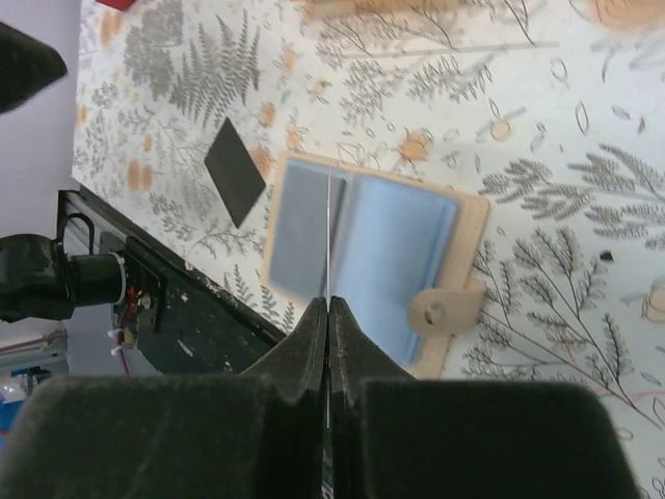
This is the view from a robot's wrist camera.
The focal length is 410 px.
How distant is point x=101, y=45 from point x=402, y=163?
A) 14 cm
B) 27 cm
C) 54 cm
D) 109 cm
C
What is the direct line distance between point x=277, y=116 and point x=550, y=25?
A) 5 cm
B) 9 cm
C) 19 cm
C
Give the depth of point x=345, y=334 relative to the camera.
A) 19 cm
B) 11 cm
C) 6 cm
B
For my depth test, please say which of point x=277, y=116 and point x=101, y=45 is the farther object.
A) point x=277, y=116
B) point x=101, y=45
B
